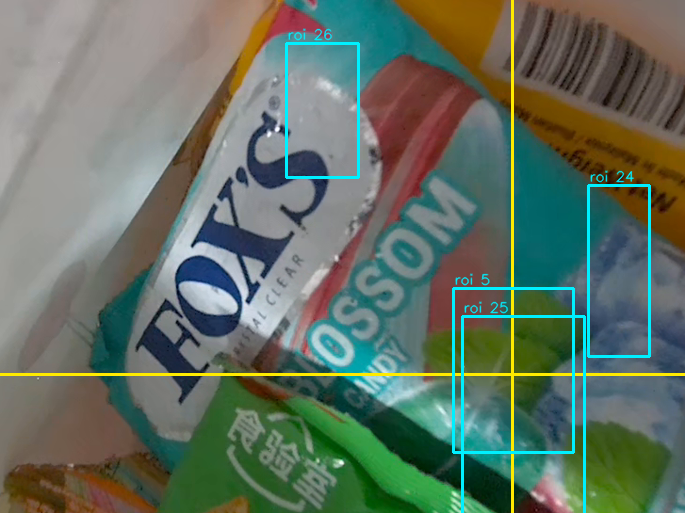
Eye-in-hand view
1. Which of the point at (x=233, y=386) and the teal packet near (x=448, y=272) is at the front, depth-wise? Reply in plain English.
Of the two, the point at (x=233, y=386) and the teal packet near (x=448, y=272), the one nearest the camera is the teal packet near (x=448, y=272).
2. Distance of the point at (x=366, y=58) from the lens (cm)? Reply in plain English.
The camera is separated from the point at (x=366, y=58) by 12.5 centimetres.
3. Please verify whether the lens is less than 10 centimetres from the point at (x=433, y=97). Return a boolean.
False
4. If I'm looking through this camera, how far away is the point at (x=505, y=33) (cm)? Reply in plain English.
Measured from the camera, the point at (x=505, y=33) is 13.3 centimetres away.
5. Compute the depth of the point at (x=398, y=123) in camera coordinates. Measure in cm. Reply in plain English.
The point at (x=398, y=123) appears at a camera distance of 12.6 centimetres.
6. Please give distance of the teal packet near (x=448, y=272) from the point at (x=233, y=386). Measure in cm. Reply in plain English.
The distance from the teal packet near (x=448, y=272) to the point at (x=233, y=386) is 5.6 centimetres.
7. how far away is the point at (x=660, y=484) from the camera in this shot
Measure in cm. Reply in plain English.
Measured from the camera, the point at (x=660, y=484) is 13.3 centimetres away.
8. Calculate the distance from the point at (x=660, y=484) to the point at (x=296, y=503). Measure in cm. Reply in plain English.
Measured in 3D, the distance from the point at (x=660, y=484) to the point at (x=296, y=503) is 6.8 centimetres.
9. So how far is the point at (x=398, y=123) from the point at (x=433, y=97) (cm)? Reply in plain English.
Taking depth into account, the point at (x=398, y=123) and the point at (x=433, y=97) are 0.8 centimetres apart.
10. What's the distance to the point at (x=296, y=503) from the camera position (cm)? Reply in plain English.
The point at (x=296, y=503) has a depth from the camera of 14.2 centimetres.
